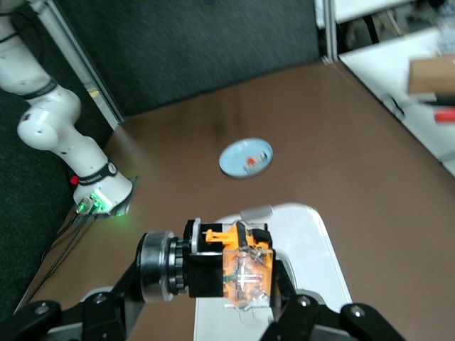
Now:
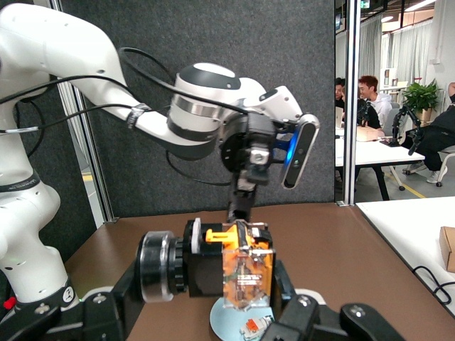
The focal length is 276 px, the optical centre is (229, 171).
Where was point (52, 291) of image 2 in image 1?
[100, 167]
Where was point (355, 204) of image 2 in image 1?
[339, 57]
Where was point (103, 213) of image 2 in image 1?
[115, 116]
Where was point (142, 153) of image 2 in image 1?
[131, 50]
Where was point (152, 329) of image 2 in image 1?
[180, 181]
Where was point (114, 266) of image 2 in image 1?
[138, 151]
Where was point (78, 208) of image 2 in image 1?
[92, 115]
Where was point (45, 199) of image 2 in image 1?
[68, 99]
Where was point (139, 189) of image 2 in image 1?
[139, 87]
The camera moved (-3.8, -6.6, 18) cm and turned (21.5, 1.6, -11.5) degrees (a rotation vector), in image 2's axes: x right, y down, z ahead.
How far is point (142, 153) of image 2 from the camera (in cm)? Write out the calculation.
In image 1: (131, 50)
Lens distortion: small
With the camera's turn undone = (131, 50) rotated by (-21.5, -1.6, 11.5) degrees = (146, 144)
Disparity in y = 144 − 153 = -9 px, too small to triangulate
Depth ≈ 132.3 cm
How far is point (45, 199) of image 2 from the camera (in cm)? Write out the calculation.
In image 1: (68, 99)
Lens distortion: small
With the camera's turn undone = (68, 99) rotated by (-21.5, -1.6, 11.5) degrees = (72, 173)
Disparity in x = 72 − 45 = 27 px
Pixels from centre = 72 − 229 = -157 px
Depth = (focal length × move right − pixels from centre × move ahead) ÷ disparity = (276 × (-3.8) − (-157) × 18) ÷ 27 = (-1048.8 − (-2826)) ÷ 27 = 1777.2 ÷ 27 = 65.8 cm
